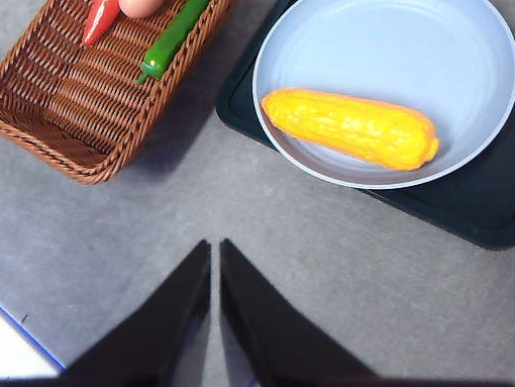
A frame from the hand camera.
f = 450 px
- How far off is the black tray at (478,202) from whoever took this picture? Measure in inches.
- 13.0 inches
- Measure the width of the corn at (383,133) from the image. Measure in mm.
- 42 millimeters
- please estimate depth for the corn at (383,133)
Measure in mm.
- 326 millimeters
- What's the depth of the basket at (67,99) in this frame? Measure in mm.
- 487 millimeters
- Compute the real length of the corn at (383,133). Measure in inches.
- 5.4 inches
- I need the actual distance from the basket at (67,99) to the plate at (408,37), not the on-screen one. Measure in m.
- 0.339 meters
